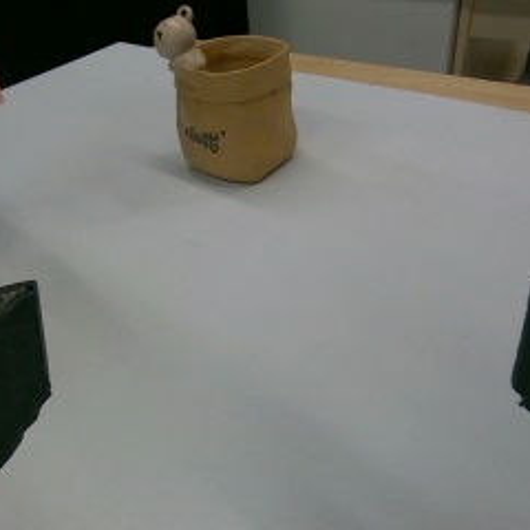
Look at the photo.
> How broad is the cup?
7.5 centimetres
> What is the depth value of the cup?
29.3 centimetres
